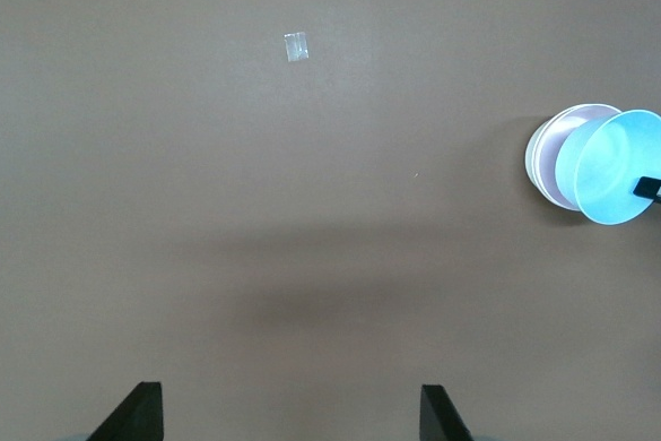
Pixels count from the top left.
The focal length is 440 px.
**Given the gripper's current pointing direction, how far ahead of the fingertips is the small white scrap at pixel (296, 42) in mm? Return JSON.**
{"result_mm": 367}

